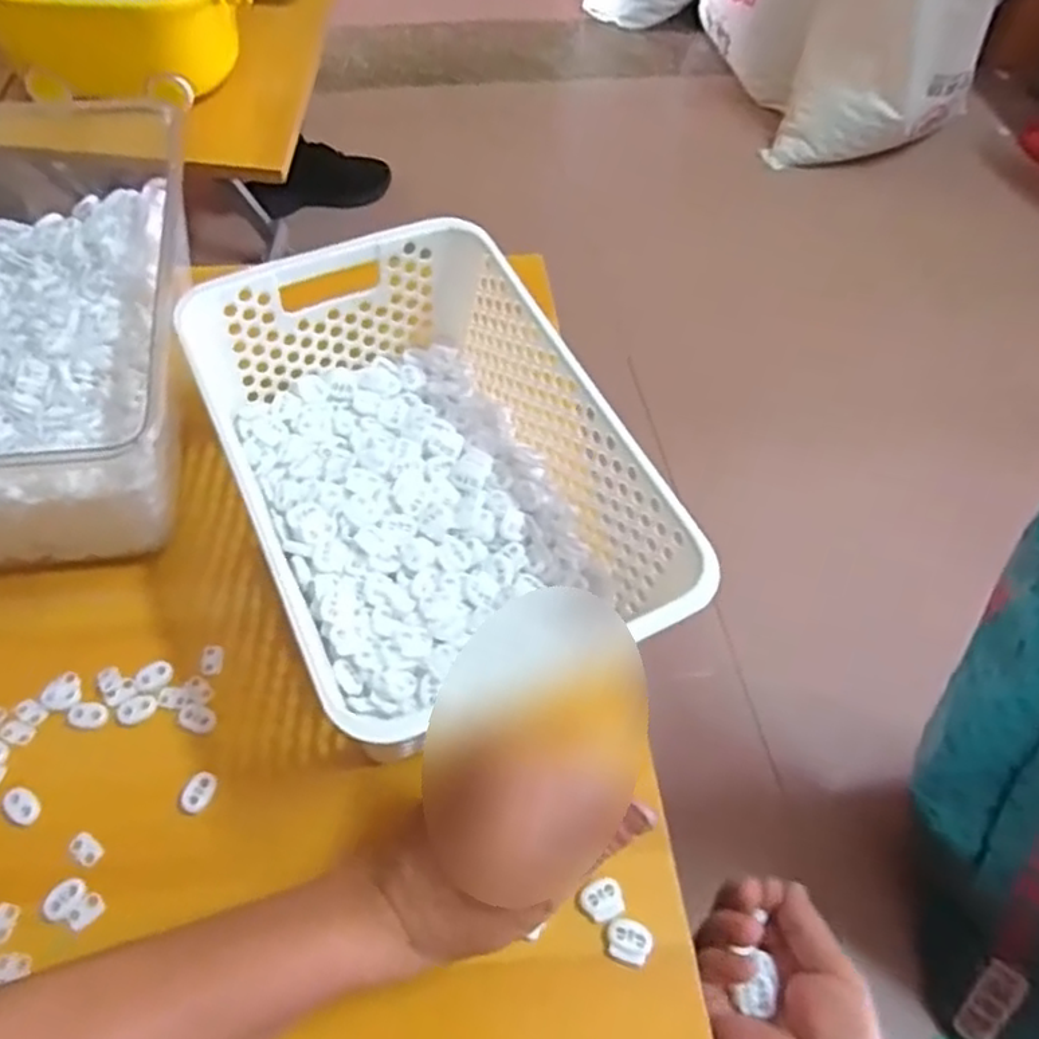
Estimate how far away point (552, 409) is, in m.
0.447
